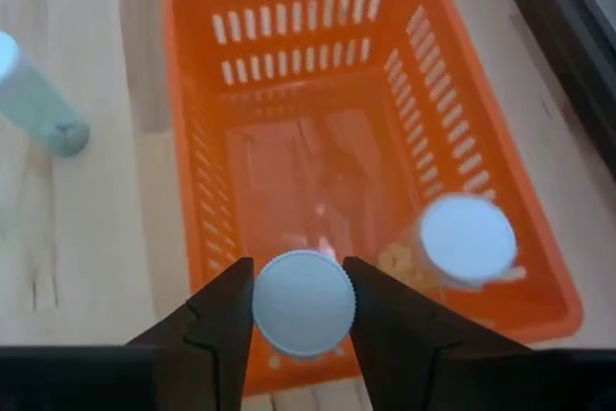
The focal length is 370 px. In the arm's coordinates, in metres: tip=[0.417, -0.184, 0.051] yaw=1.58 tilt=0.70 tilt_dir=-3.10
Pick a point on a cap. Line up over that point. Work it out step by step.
Cap: at (304, 298)
Going straight down, the gripper lands at: (299, 269)
Offset right in the picture ≈ 0.000 m
Offset up in the picture ≈ -0.010 m
Picture right, in the arm's axes = (cos(yaw), sin(yaw)) = (cos(1.58), sin(1.58)) = (-0.009, 1.000)
Picture up, in the arm's axes = (-sin(yaw), cos(yaw)) = (-1.000, -0.009)
Move = offset right * picture right + offset up * picture up = 0.000 * (-0.009, 1.000) + (-0.010) * (-1.000, -0.009) = (0.010, 0.000) m
Target = tip + move = (0.417, -0.184) + (0.010, 0.000) = (0.427, -0.184) m
Length of the move = sqrt(0.010^2 + 0.000^2) = 0.010 m
Lined up before the move (within 0.02 m)? 0.010 < 0.02, so yes
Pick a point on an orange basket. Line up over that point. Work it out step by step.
Orange basket: at (339, 125)
Going straight down, the gripper lands at: (299, 269)
Offset right in the picture ≈ 0.027 m
Offset up in the picture ≈ 0.084 m
Picture right, in the arm's axes = (cos(yaw), sin(yaw)) = (cos(1.58), sin(1.58)) = (-0.009, 1.000)
Picture up, in the arm's axes = (-sin(yaw), cos(yaw)) = (-1.000, -0.009)
Move = offset right * picture right + offset up * picture up = 0.027 * (-0.009, 1.000) + 0.084 * (-1.000, -0.009) = (-0.084, 0.026) m
Target = tip + move = (0.417, -0.184) + (-0.084, 0.026) = (0.333, -0.158) m
Length of the move = sqrt((-0.084)^2 + 0.026^2) = 0.088 m
Lined up before the move (within 0.02 m)? 0.088 >= 0.02, so no
